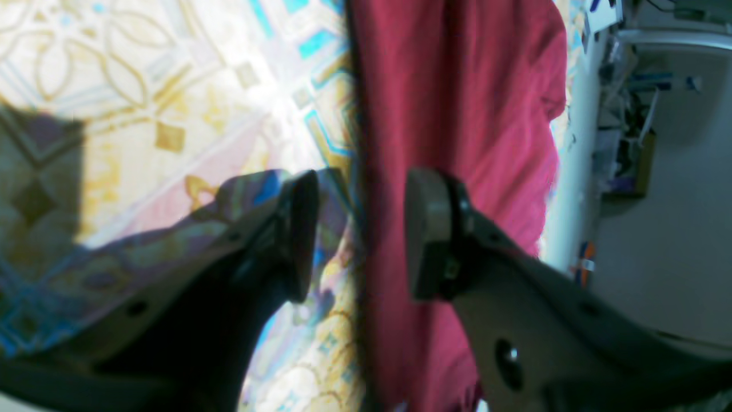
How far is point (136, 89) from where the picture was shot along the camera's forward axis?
9.2 cm

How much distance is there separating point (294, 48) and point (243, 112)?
0.035 metres

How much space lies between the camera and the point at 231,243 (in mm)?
79

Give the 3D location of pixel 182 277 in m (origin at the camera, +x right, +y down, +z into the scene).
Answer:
(-0.040, 0.014, 0.065)

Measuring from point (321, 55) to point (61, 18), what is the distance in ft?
0.272

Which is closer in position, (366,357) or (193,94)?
(193,94)

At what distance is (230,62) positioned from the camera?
11.1 centimetres

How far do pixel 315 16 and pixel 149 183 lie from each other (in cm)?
9.1

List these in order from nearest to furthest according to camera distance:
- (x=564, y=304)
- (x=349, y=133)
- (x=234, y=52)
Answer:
1. (x=564, y=304)
2. (x=234, y=52)
3. (x=349, y=133)

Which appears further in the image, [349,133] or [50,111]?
[349,133]

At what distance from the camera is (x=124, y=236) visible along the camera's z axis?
0.094m

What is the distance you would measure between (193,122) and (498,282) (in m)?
0.107

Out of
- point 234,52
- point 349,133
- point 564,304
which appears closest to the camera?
point 564,304

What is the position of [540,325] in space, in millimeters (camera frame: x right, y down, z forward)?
(34, 24, 63)

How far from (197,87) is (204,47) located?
0.014 m

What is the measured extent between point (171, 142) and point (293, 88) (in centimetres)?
5.2

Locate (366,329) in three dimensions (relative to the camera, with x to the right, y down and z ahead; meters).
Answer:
(-0.003, 0.069, 0.178)

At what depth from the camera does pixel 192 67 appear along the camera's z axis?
0.103 m

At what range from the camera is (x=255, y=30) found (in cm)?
11.5

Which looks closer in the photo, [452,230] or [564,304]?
[564,304]

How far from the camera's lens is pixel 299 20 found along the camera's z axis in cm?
12.5

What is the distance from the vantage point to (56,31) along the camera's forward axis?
0.255ft

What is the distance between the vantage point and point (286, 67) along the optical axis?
0.126 metres
